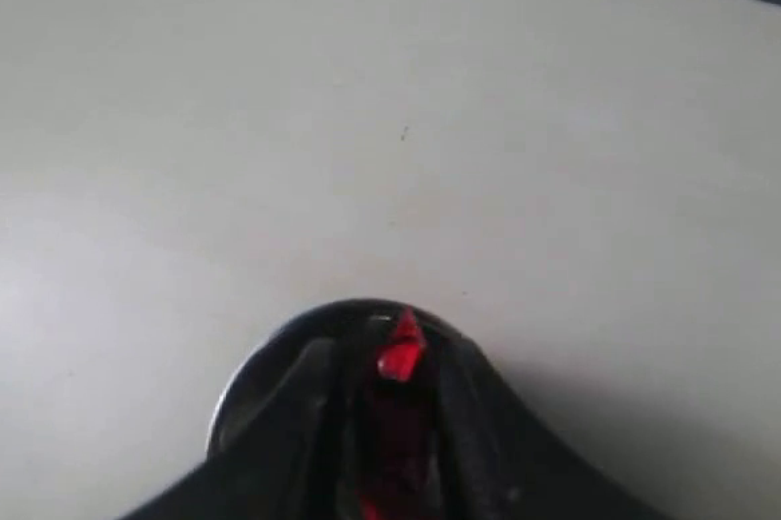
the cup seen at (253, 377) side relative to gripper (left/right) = Left.
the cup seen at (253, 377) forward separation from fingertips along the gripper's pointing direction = 0.7 in.
